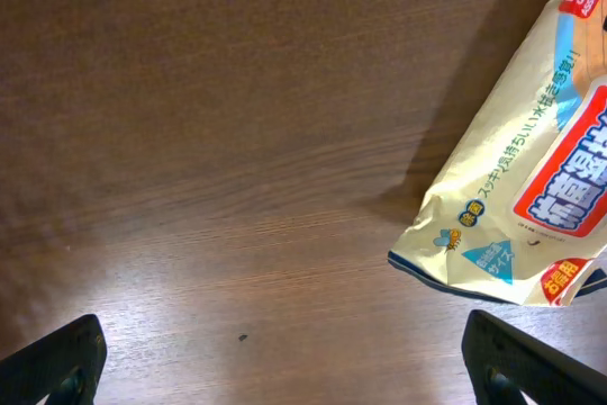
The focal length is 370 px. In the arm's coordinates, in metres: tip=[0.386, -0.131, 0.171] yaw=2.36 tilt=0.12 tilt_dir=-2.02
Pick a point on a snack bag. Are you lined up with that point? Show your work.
Snack bag: pixel (536, 192)
Where the gripper would land: (295, 167)
Error right in the picture: about 0.148 m
Error up in the picture: about -0.003 m
Picture right, in the arm's axes = (cos(yaw), sin(yaw)) = (cos(2.36), sin(2.36)) = (-0.710, 0.704)
Picture up, in the arm's axes = (-sin(yaw), cos(yaw)) = (-0.704, -0.710)
Move = error right * picture right + error up * picture up = 0.148 * (-0.710, 0.704) + (-0.003) * (-0.704, -0.710) = (-0.103, 0.106) m
New position = tip + move = (0.386, -0.131) + (-0.103, 0.106) = (0.283, -0.025) m
Length of the move = sqrt((-0.103)^2 + 0.106^2) = 0.148 m
Lined up (within 0.02 m)? 0.148 >= 0.02, so no
